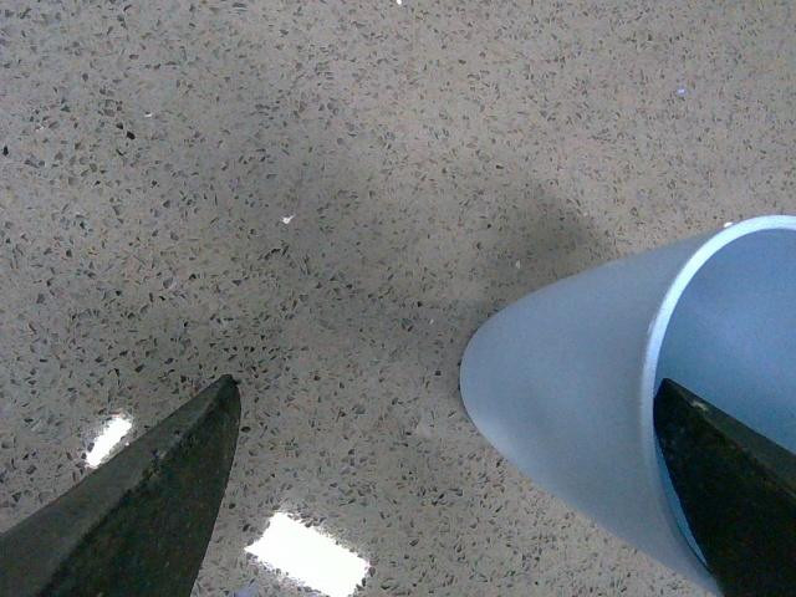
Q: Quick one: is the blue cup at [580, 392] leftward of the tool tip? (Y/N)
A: N.
